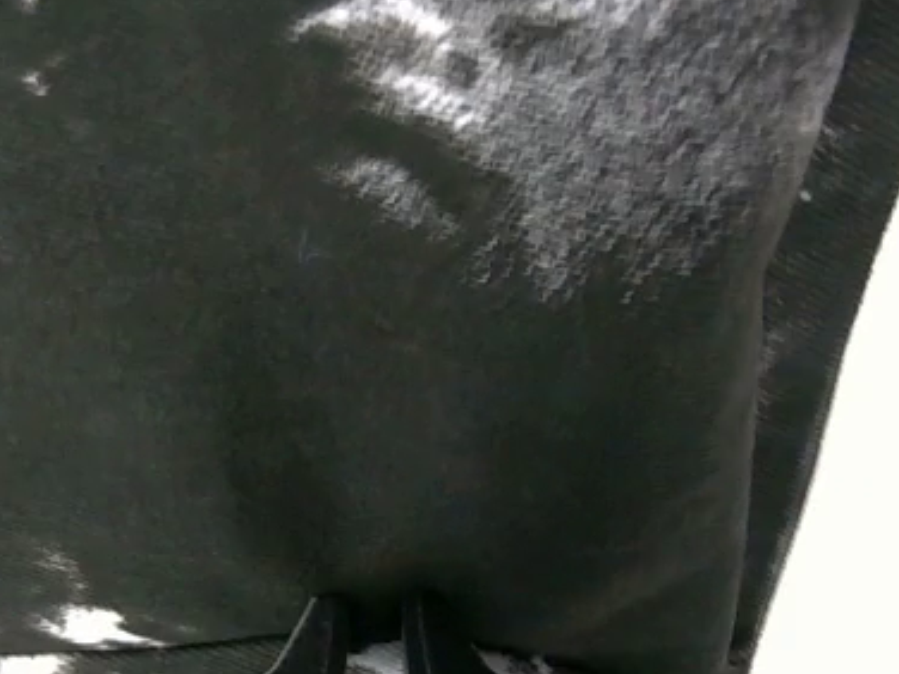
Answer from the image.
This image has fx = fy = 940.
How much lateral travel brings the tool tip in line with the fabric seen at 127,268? left 30 mm
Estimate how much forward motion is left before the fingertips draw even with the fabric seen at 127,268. 15 mm
